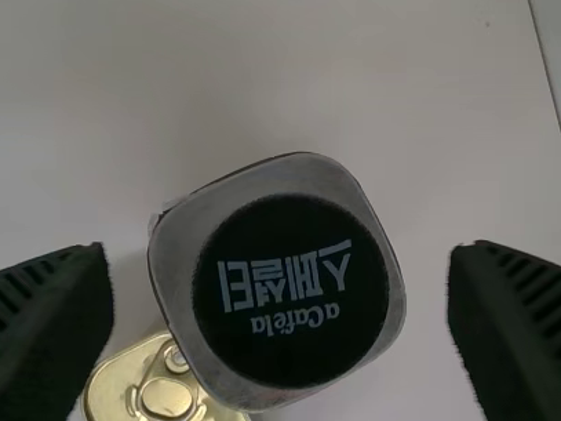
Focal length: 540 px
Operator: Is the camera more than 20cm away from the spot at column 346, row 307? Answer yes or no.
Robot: No.
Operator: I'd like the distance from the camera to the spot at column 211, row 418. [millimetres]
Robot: 216mm.
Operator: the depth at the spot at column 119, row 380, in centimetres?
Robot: 21.6cm.
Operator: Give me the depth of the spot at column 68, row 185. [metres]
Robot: 0.268m.
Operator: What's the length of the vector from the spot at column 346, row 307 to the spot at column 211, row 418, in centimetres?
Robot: 13.3cm.
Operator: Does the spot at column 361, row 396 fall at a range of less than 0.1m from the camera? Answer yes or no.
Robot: No.
